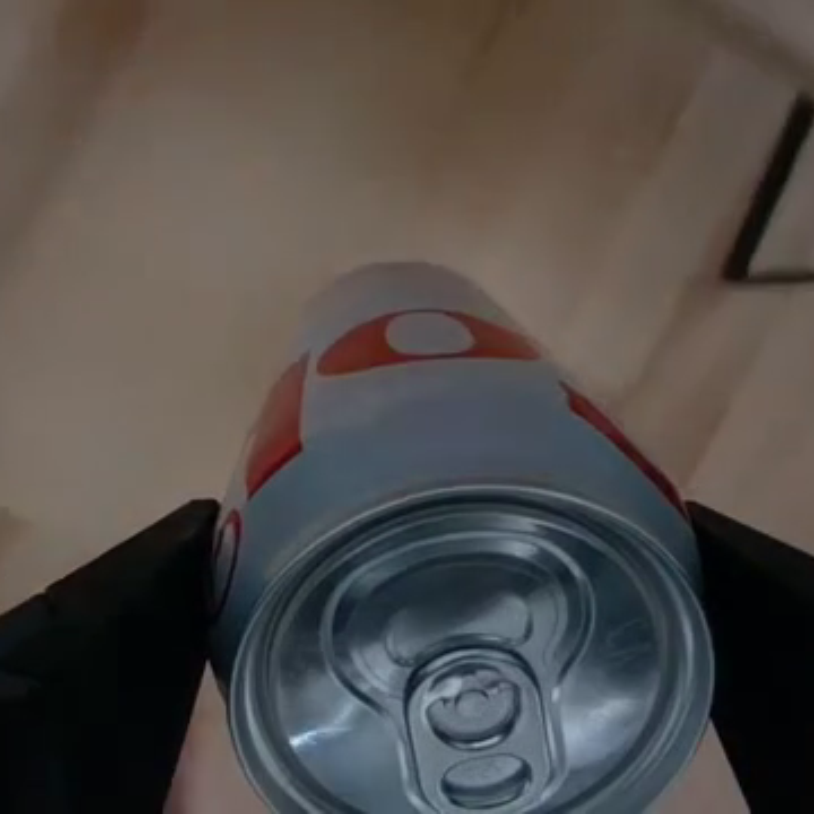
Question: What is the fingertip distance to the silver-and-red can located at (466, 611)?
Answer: about 25 mm

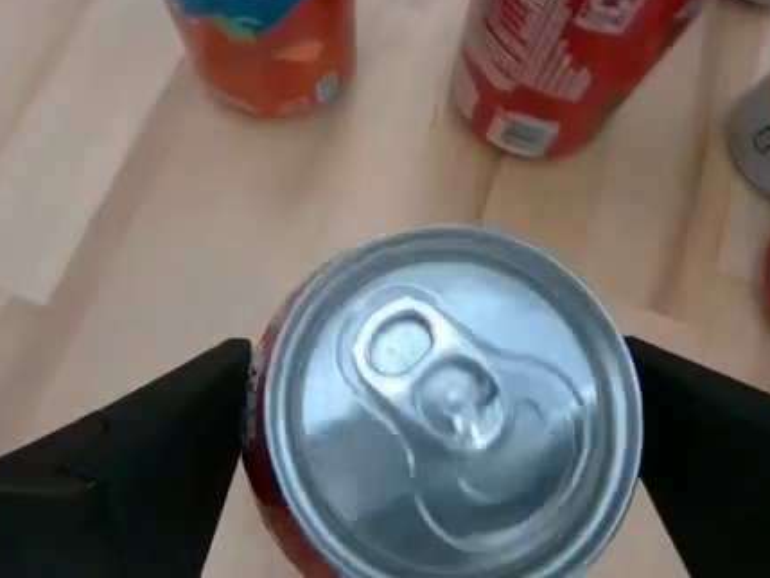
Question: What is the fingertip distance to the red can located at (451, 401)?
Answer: about 27 mm

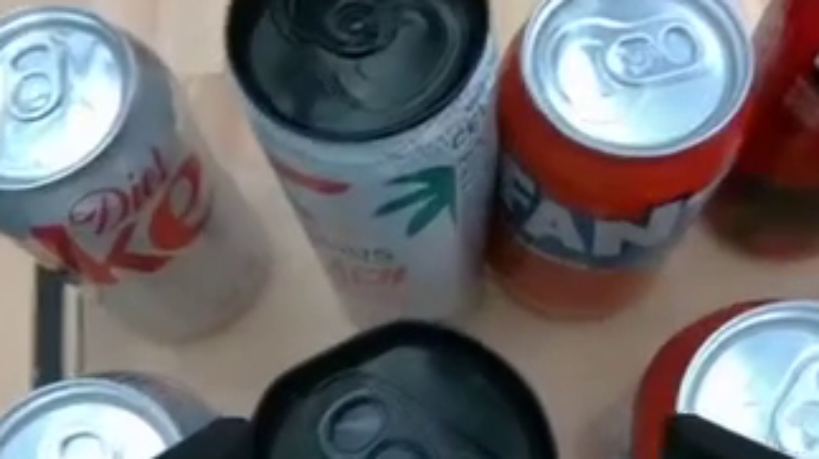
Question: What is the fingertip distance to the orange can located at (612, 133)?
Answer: about 111 mm

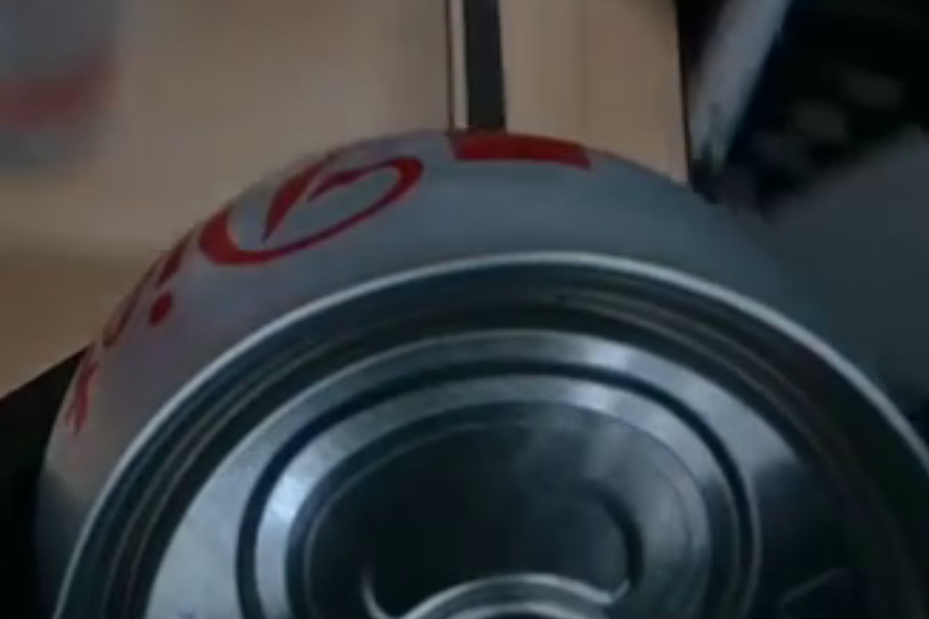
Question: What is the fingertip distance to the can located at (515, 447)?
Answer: about 43 mm

